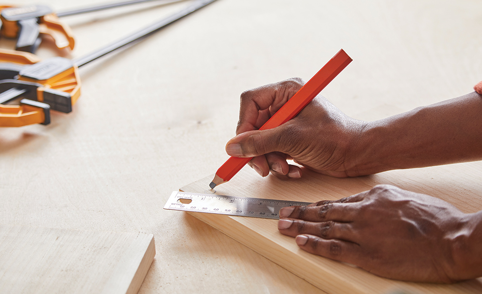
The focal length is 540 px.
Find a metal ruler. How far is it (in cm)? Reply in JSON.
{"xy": [229, 204], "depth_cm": 46.7}
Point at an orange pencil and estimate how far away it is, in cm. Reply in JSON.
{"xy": [288, 111], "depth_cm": 47.8}
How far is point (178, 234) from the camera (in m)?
0.461
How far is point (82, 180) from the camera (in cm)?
51.8
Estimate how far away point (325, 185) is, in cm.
49.4
